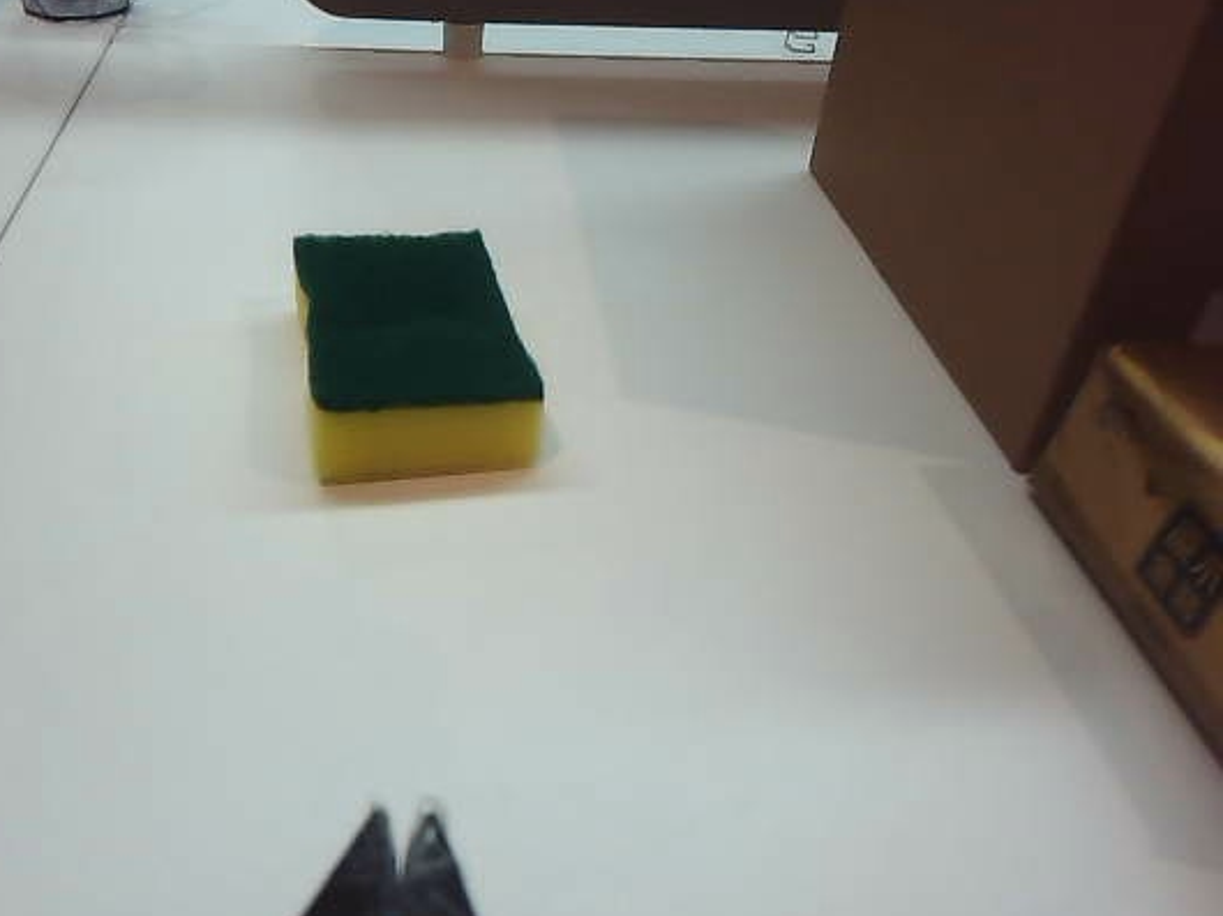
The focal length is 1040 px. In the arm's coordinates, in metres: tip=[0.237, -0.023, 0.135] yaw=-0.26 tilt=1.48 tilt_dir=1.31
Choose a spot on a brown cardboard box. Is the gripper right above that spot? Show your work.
Brown cardboard box: pixel (1021, 160)
Going straight down, the gripper lands: below the picture
Gap right in the picture: about 0.171 m
Gap up in the picture: about 0.270 m
Picture right, in the arm's axes = (cos(yaw), sin(yaw)) = (cos(-0.26), sin(-0.26)) = (0.966, -0.257)
Picture up, in the arm's axes = (-sin(yaw), cos(yaw)) = (0.257, 0.966)
Move = gap right * picture right + gap up * picture up = 0.171 * (0.966, -0.257) + 0.270 * (0.257, 0.966) = (0.235, 0.217) m
New position = tip + move = (0.237, -0.023) + (0.235, 0.217) = (0.472, 0.194) m
Length of the move = sqrt(0.235^2 + 0.217^2) = 0.320 m
Lined up (within 0.02 m)? 0.320 >= 0.02, so no
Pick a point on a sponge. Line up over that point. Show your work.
Sponge: pixel (425, 384)
Going straight down, the gripper lands: below the picture
Gap right in the picture: about -0.015 m
Gap up in the picture: about 0.207 m
Picture right, in the arm's axes = (cos(yaw), sin(yaw)) = (cos(-0.26), sin(-0.26)) = (0.966, -0.257)
Picture up, in the arm's axes = (-sin(yaw), cos(yaw)) = (0.257, 0.966)
Move = gap right * picture right + gap up * picture up = -0.015 * (0.966, -0.257) + 0.207 * (0.257, 0.966) = (0.039, 0.204) m
New position = tip + move = (0.237, -0.023) + (0.039, 0.204) = (0.276, 0.181) m
Length of the move = sqrt(0.039^2 + 0.204^2) = 0.208 m
Lined up already (within 0.02 m)? 0.208 >= 0.02, so no
